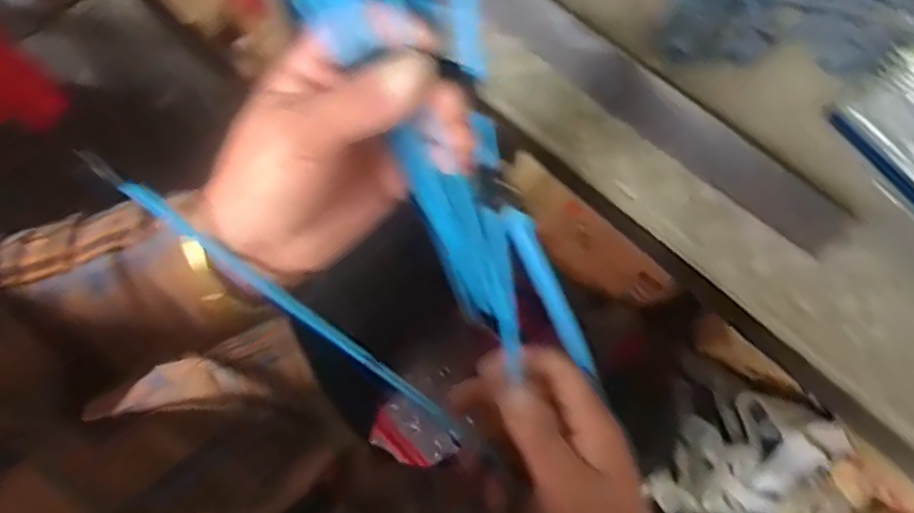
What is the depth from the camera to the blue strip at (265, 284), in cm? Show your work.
Edges: (83, 150), (465, 435)
Real size across the view ≈ 21.2 cm
Size in pixels = √((465 - 83)² + (435 - 150)²) = 477 px
Focal length ≈ 650 px
Depth = focal length · real size / size in pixels = 650 · 21.2 / 477 = 28.9 cm
